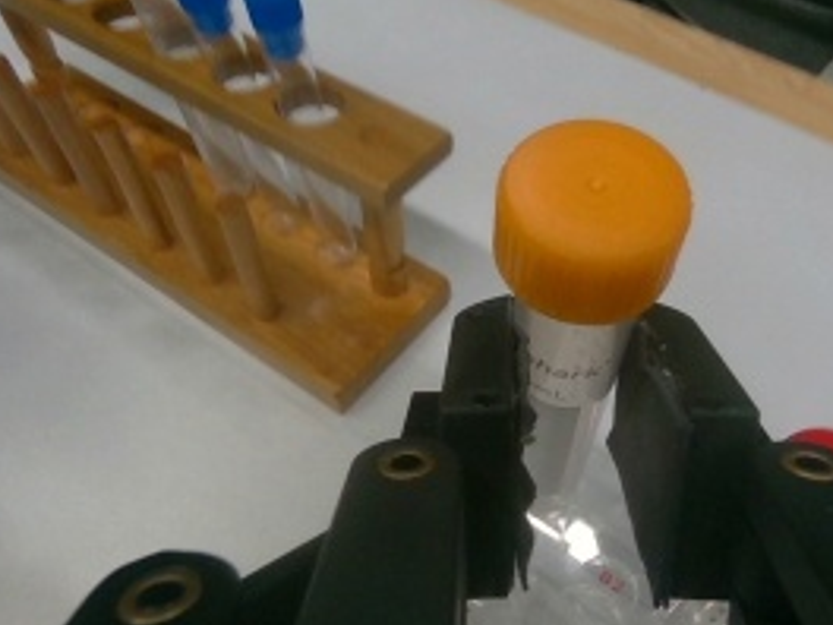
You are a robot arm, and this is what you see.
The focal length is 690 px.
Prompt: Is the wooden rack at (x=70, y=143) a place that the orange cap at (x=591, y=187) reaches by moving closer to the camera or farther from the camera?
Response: farther

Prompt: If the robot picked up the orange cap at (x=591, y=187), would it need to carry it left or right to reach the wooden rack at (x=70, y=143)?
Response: left

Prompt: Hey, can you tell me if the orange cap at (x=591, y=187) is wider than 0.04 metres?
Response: No.

